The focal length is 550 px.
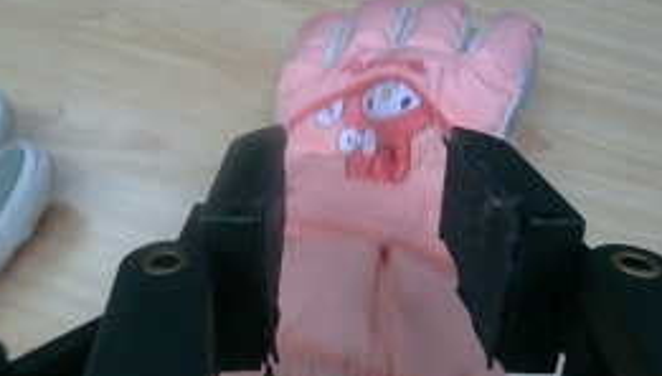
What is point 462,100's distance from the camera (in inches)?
8.00

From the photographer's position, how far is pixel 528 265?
0.076 metres

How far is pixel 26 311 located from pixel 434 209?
148mm

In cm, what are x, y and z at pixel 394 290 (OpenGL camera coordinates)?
(1.7, -2.8, -15.4)

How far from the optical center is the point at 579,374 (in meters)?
0.073

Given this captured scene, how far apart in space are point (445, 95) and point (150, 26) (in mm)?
161

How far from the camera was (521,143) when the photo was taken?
0.836 feet

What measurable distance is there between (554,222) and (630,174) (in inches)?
8.17

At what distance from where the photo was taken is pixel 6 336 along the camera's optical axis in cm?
19.2

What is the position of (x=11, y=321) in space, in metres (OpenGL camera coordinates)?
(-0.114, -0.047, -0.195)

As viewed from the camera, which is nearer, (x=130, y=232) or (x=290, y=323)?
(x=290, y=323)

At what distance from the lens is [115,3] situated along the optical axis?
11.14 inches

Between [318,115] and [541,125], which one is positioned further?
[541,125]

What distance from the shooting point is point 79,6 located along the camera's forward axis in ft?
0.919

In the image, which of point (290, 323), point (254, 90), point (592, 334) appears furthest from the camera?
point (254, 90)

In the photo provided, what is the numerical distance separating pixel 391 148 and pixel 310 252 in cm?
5.1

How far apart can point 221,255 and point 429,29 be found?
0.181 m

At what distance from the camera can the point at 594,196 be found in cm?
24.4

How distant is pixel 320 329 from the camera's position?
14.7cm

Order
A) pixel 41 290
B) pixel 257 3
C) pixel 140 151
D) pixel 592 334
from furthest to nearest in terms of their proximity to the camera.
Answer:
pixel 257 3 → pixel 140 151 → pixel 41 290 → pixel 592 334

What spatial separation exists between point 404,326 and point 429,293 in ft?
0.040

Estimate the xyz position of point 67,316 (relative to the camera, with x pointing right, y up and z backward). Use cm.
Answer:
(-9.5, -4.6, -19.8)

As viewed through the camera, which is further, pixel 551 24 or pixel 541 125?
pixel 551 24
